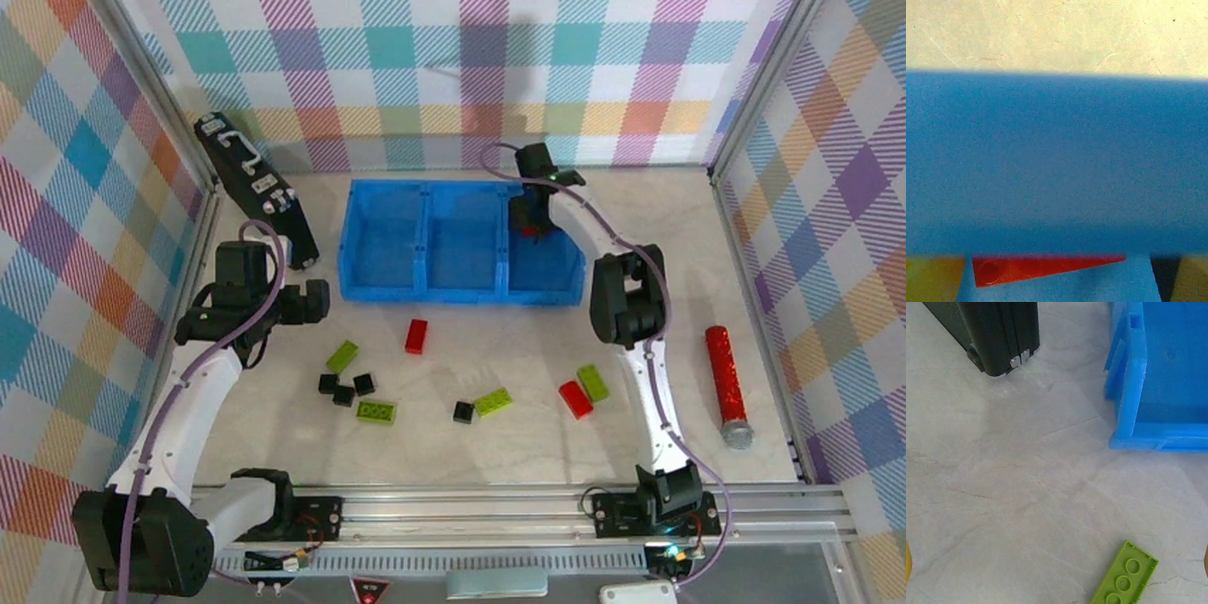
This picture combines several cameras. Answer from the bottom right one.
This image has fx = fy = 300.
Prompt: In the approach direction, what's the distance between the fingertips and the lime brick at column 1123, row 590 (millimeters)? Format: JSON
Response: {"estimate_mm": 95}

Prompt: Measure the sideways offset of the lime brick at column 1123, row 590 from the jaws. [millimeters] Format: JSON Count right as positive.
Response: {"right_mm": 56}

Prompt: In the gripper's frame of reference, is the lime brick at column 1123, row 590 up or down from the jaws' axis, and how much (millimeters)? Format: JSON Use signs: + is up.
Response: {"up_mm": -146}

